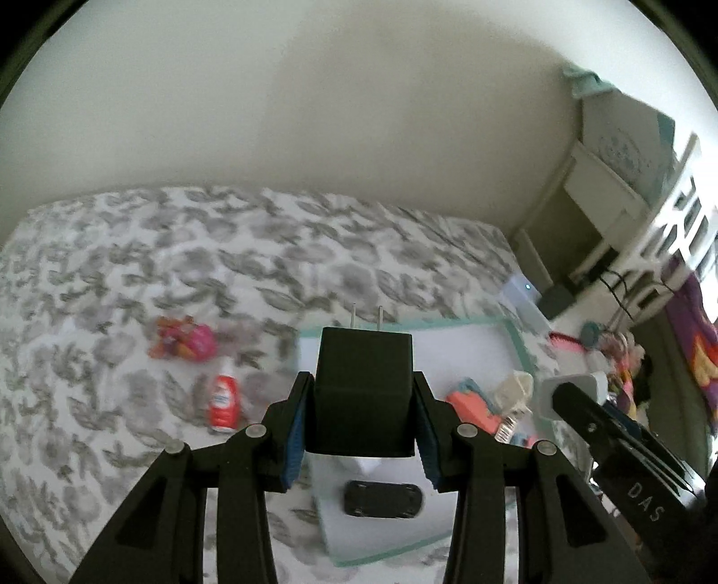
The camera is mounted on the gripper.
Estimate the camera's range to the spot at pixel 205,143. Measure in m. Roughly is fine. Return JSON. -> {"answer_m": 0.37}
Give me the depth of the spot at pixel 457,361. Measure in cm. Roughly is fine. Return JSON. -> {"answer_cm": 32}
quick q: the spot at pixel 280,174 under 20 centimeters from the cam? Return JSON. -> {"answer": false}
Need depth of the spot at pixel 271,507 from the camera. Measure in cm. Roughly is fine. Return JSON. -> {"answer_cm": 19}
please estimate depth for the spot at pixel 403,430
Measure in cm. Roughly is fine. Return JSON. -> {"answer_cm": 10}
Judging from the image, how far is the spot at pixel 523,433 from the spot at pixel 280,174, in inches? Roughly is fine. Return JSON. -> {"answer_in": 22}
